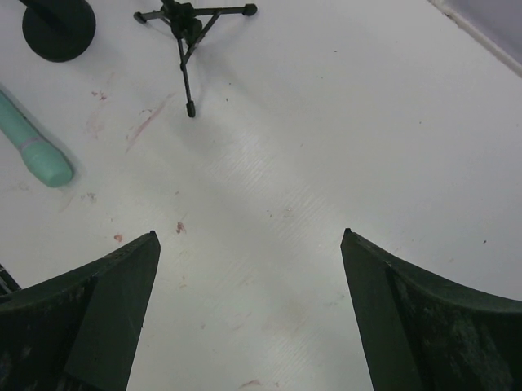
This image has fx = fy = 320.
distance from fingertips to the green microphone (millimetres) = 414
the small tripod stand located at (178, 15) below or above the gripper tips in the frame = above
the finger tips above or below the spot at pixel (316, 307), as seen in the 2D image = above
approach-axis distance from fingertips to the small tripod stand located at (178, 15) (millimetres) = 329
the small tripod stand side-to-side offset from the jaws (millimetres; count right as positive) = -93
